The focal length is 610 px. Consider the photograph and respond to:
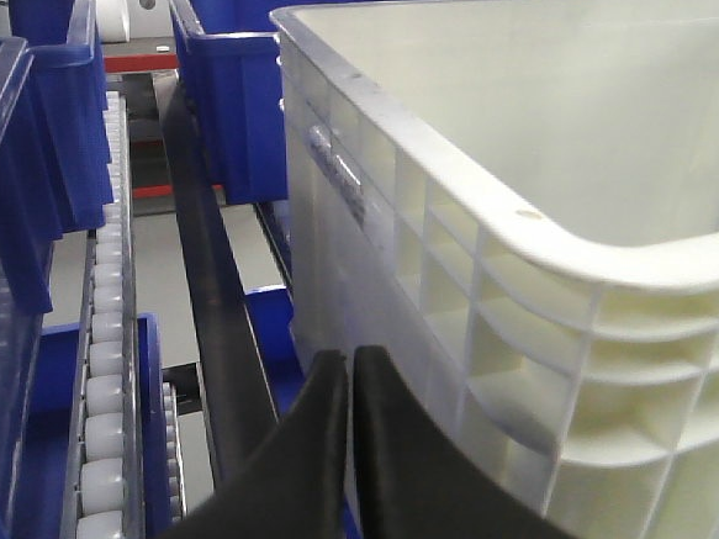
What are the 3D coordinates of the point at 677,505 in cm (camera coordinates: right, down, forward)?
(8.3, 6.2, 16.6)

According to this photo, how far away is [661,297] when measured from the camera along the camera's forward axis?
0.11 meters

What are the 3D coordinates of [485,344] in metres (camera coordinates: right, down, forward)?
(0.031, 0.019, 0.154)

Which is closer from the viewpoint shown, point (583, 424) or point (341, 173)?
point (583, 424)

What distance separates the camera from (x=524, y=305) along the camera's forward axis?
4.89 inches

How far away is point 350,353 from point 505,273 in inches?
6.18

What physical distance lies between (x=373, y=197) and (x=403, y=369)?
61 mm

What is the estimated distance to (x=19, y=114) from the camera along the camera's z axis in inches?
16.02

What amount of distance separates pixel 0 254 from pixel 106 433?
0.12m

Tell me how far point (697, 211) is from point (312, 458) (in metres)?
0.52

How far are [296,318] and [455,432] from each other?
24.4 centimetres

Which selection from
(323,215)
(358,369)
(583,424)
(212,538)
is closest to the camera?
(212,538)

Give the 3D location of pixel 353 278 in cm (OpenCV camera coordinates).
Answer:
(-0.3, 0.4, 25.8)

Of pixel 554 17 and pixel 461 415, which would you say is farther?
pixel 554 17

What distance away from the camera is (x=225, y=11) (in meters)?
0.86

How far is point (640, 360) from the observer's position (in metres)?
0.12

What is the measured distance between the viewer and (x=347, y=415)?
0.332ft

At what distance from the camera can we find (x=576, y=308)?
11.9cm

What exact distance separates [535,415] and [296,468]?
3.20 inches

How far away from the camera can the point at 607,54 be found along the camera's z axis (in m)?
0.40

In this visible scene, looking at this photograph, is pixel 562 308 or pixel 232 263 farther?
pixel 232 263

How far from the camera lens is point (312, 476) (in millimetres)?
76

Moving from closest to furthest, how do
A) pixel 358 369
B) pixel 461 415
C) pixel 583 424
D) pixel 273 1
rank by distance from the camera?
pixel 358 369
pixel 583 424
pixel 461 415
pixel 273 1
